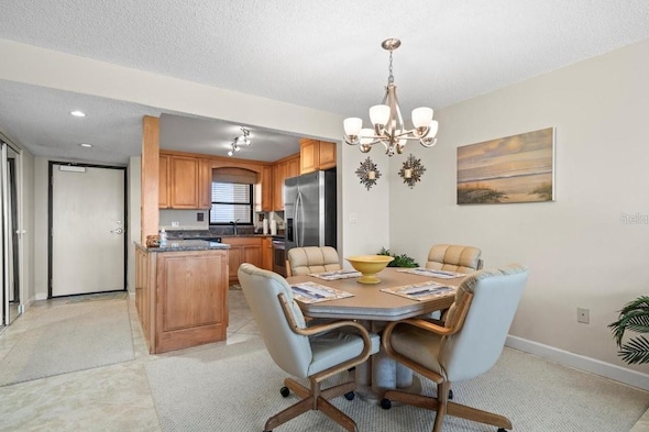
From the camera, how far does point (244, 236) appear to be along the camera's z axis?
232 inches

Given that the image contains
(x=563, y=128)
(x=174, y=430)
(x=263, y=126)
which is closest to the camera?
(x=174, y=430)

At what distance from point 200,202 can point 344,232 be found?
2.93 meters

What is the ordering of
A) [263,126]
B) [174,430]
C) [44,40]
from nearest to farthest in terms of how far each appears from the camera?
1. [174,430]
2. [44,40]
3. [263,126]

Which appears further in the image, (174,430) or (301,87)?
(301,87)

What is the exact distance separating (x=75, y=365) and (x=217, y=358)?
1060 millimetres

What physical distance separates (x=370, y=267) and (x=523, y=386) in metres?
1.35

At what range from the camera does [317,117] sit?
3.68 metres

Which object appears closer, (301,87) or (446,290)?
(446,290)

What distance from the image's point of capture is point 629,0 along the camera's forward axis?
1.87m

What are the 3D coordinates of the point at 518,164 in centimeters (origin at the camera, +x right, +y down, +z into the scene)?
(170, -45, 294)

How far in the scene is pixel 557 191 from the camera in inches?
107

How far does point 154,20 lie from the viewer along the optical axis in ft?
6.60

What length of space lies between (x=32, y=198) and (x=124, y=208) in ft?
3.70

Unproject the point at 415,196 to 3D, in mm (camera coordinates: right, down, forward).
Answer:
(1054, -230, 3904)

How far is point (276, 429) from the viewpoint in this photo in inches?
70.3

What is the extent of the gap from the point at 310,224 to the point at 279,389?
2.32 meters

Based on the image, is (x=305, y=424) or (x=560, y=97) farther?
(x=560, y=97)

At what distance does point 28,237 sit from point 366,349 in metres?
4.96

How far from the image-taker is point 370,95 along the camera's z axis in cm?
322

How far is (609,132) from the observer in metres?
2.44

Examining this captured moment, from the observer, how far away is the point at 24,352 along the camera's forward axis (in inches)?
111

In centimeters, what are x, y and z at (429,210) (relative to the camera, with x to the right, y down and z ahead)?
(117, -6, 374)
